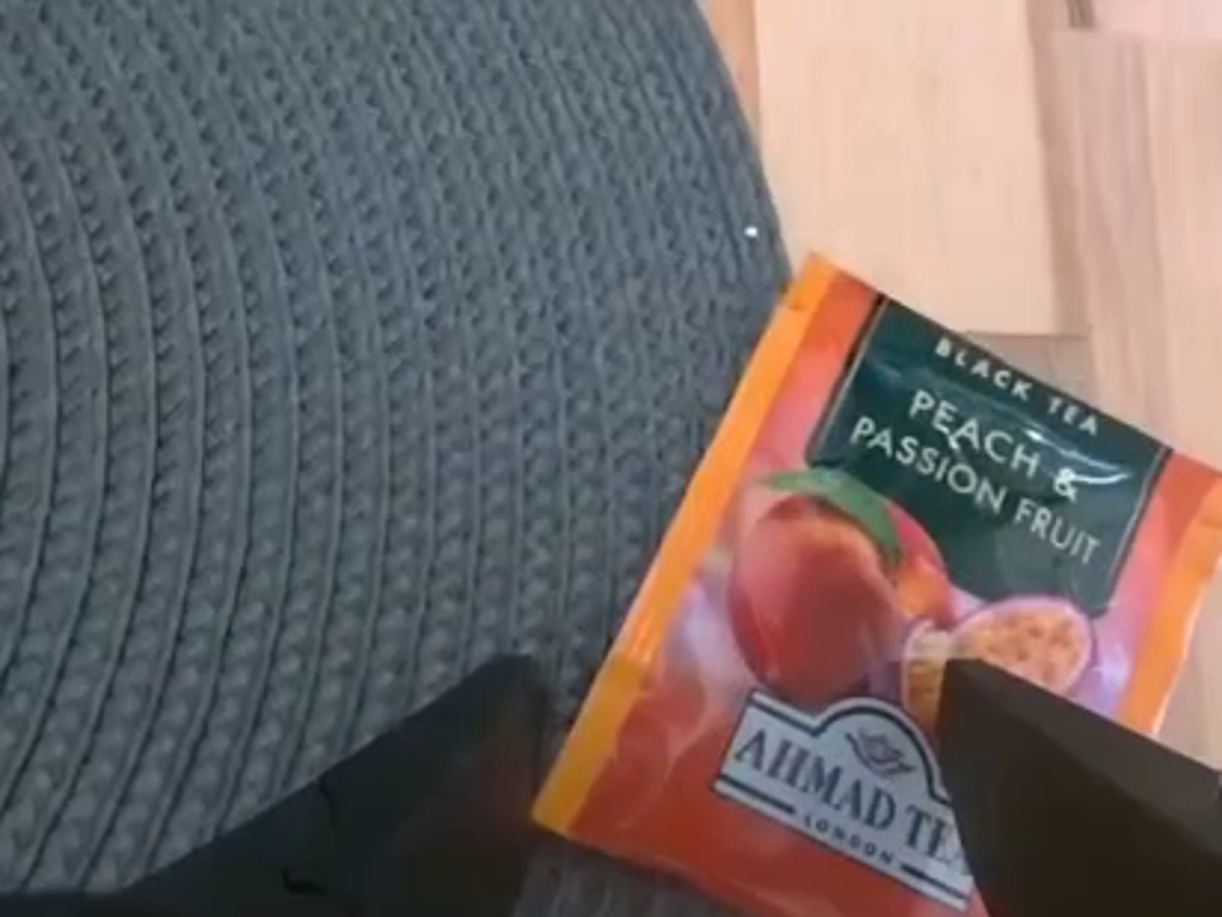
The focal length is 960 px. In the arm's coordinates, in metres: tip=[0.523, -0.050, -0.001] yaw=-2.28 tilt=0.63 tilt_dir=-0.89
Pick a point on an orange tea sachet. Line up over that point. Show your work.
Orange tea sachet: pixel (915, 651)
Going straight down, the gripper lands at: (745, 700)
Error right in the image ≈ 0.020 m
Error up in the image ≈ 0.006 m
Image right, in the arm's axes = (cos(yaw), sin(yaw)) = (cos(-2.28), sin(-2.28)) = (-0.651, -0.759)
Image up, in the arm's axes = (-sin(yaw), cos(yaw)) = (0.759, -0.651)
Move = error right × image right + error up × image up = 0.020 × (-0.651, -0.759) + 0.006 × (0.759, -0.651) = (-0.008, -0.019) m
Goal = tip + move = (0.523, -0.050) + (-0.008, -0.019) = (0.515, -0.069) m
Length of the move = √((-0.008)² + (-0.019)²) = 0.021 m
Lined up before the move (within 0.02 m)? 0.021 ≥ 0.02, so no
